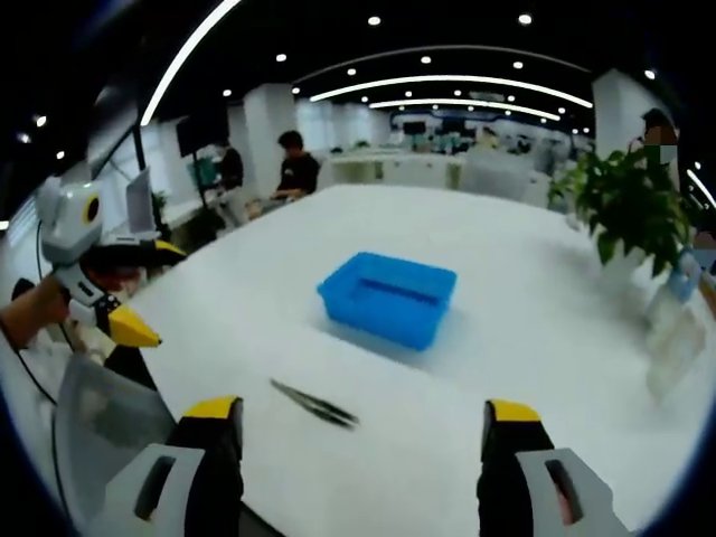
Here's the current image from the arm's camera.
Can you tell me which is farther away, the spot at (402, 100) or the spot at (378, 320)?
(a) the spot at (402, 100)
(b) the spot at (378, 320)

a

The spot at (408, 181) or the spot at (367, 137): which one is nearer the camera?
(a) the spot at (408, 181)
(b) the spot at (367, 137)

a

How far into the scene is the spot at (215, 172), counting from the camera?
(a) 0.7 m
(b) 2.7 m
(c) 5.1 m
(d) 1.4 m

d

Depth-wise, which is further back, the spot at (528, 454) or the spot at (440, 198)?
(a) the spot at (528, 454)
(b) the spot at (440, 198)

b

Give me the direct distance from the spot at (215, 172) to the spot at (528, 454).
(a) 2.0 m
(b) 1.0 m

a

